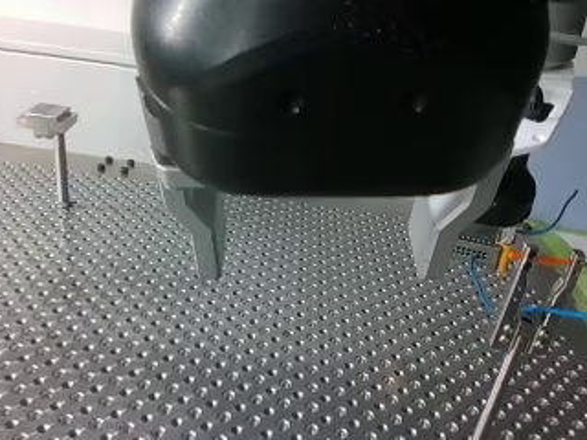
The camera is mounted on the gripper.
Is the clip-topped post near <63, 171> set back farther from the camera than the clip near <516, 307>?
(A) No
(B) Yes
B

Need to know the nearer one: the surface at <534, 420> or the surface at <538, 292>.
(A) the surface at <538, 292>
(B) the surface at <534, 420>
B

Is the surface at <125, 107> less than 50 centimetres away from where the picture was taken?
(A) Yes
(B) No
B

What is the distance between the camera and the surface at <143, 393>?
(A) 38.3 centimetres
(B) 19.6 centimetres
A

